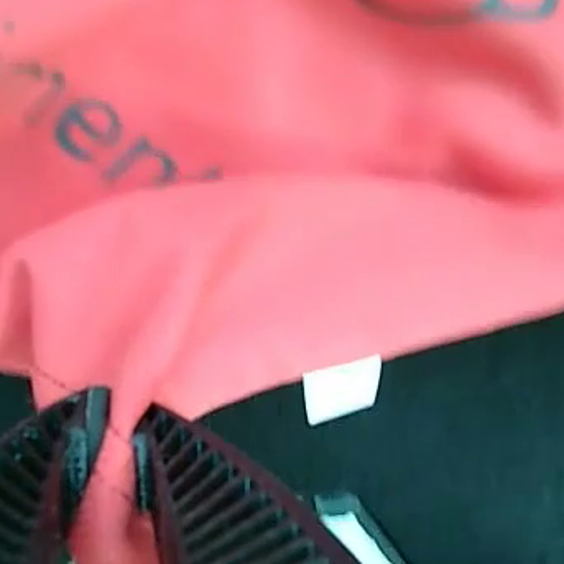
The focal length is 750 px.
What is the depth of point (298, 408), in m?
0.181
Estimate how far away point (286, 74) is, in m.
0.147
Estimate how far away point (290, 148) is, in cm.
15.1
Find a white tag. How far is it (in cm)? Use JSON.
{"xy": [342, 390], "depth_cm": 17.9}
